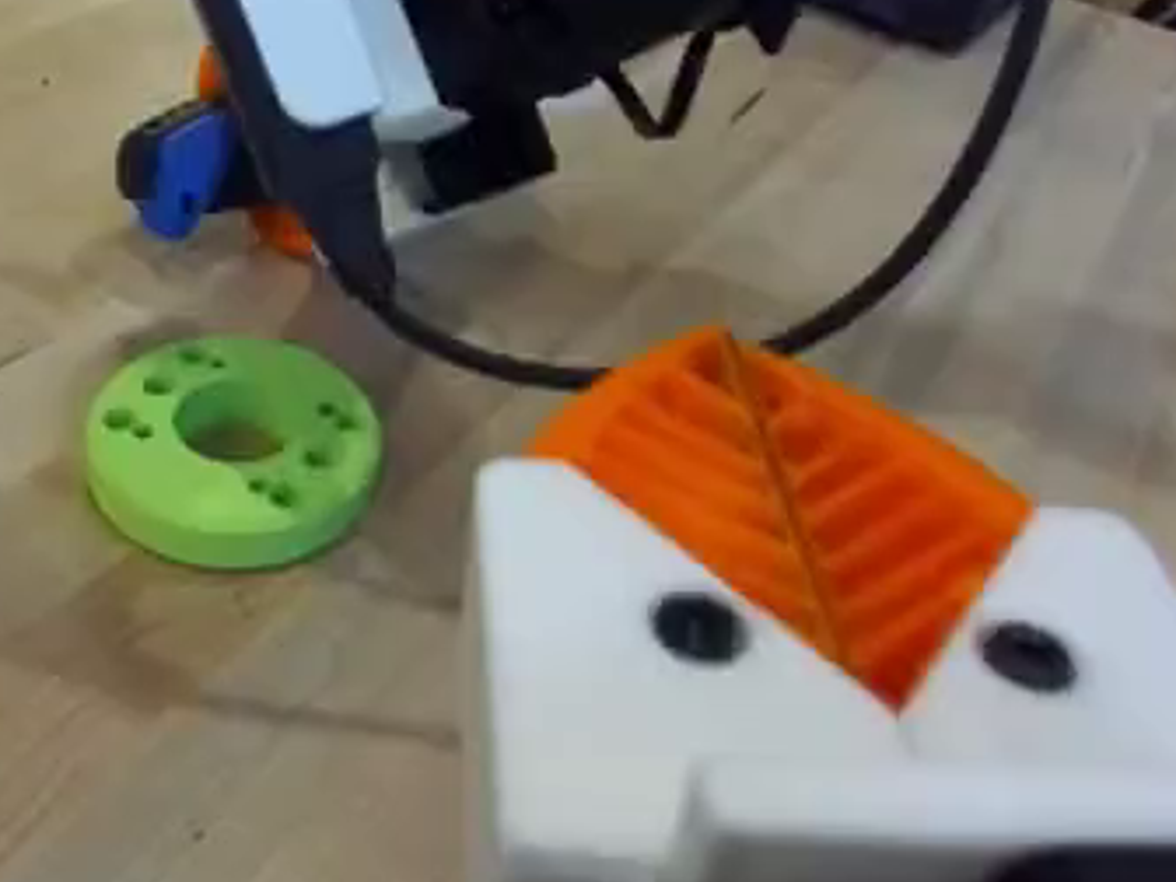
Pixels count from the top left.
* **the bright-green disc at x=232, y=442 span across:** 8.6 cm
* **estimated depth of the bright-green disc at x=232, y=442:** 40.2 cm
